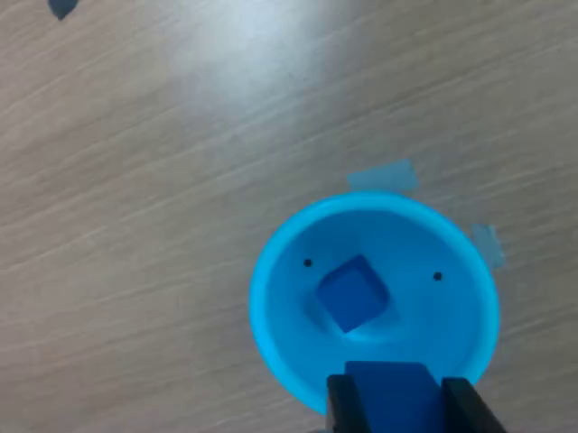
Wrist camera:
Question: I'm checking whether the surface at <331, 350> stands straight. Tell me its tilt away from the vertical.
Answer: 0°

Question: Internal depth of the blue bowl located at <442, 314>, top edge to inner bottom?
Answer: 0.072 metres

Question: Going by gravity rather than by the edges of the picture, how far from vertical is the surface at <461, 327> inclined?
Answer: 4°

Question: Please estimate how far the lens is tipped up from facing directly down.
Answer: 15°

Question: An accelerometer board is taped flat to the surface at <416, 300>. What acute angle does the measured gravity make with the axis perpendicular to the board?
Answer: 16°

